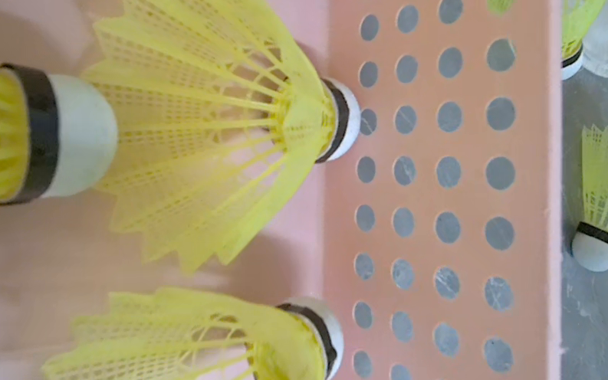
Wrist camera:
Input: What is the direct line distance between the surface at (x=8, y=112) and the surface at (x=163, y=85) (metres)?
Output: Straight line: 0.041 m.
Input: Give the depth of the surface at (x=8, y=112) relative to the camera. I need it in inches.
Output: It's about 3.8 in away.
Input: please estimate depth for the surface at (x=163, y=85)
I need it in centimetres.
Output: Roughly 13.1 cm.
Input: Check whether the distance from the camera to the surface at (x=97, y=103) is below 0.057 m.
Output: Nope.
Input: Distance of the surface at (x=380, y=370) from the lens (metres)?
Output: Roughly 0.168 m from the viewpoint.
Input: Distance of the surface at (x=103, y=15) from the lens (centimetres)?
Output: I'd estimate 13.2 cm.
